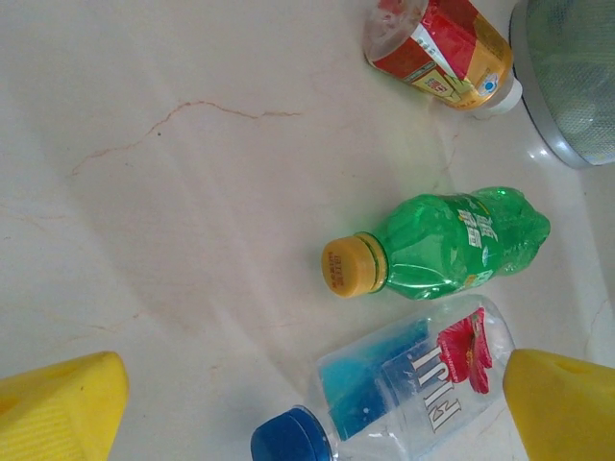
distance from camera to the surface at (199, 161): 7 in
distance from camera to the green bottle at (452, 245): 8 in
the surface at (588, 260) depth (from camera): 16 in
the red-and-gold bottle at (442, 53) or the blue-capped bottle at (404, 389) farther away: the red-and-gold bottle
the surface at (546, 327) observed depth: 13 in
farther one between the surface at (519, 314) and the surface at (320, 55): the surface at (519, 314)
